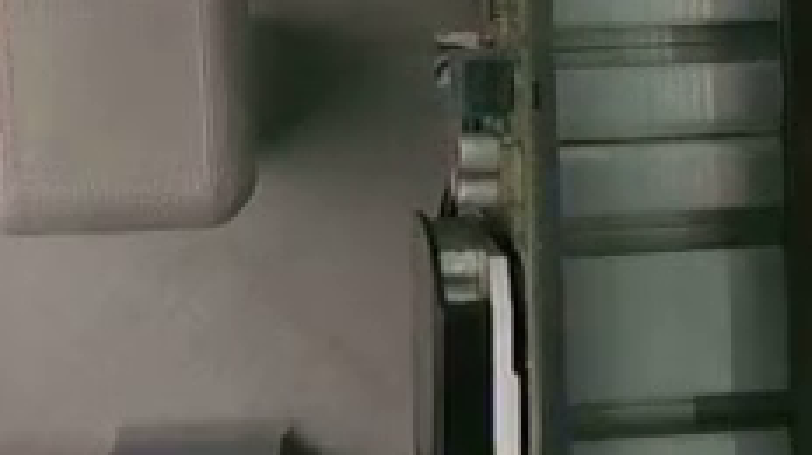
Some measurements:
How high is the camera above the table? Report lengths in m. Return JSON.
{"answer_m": 0.287}

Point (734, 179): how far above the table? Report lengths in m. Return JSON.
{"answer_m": 0.000}

